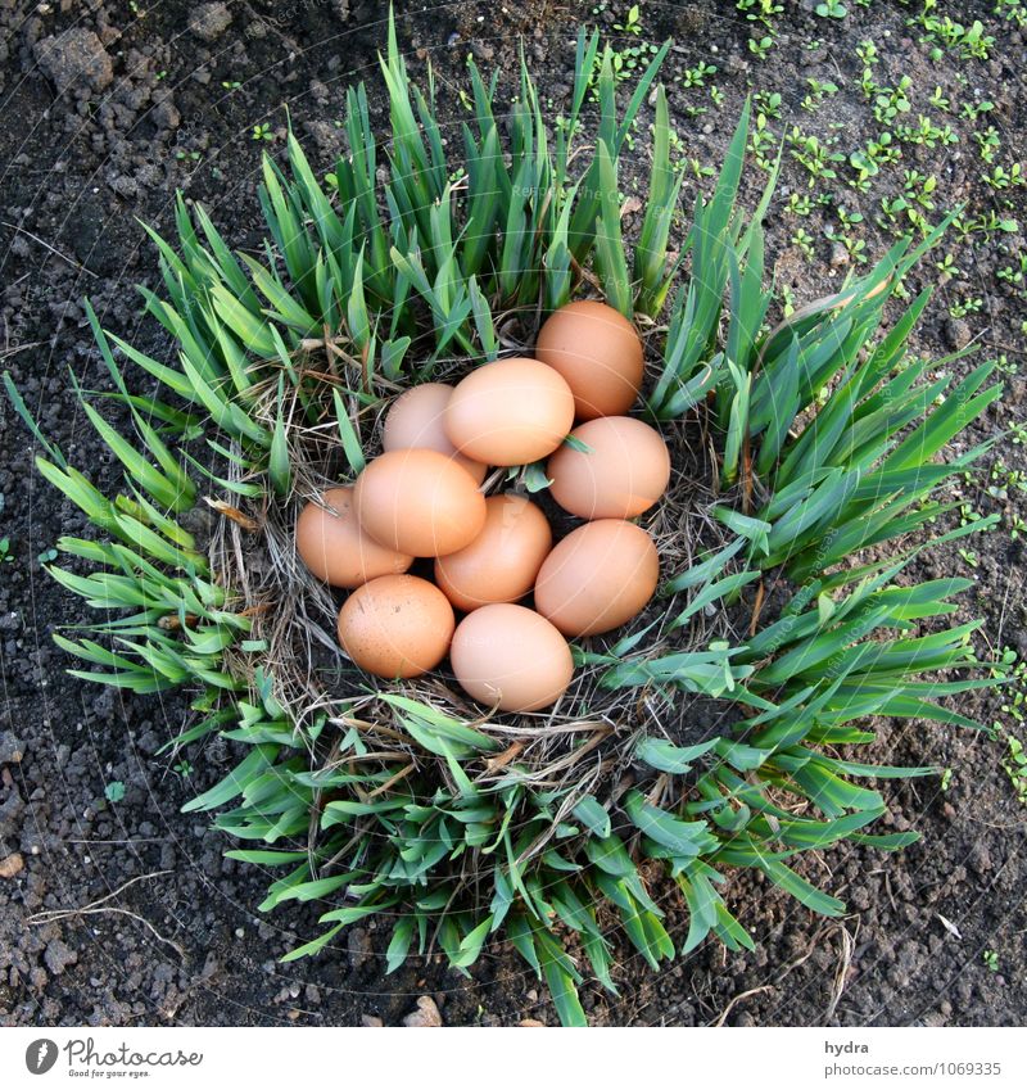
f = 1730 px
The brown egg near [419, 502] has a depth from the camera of 714 mm.
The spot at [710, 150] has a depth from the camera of 851 mm.
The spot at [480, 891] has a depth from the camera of 724 mm.
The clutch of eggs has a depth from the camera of 749 mm.
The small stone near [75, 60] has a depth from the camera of 851 mm.
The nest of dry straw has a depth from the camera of 746 mm.
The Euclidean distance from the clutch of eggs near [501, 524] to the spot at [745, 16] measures 314 mm.
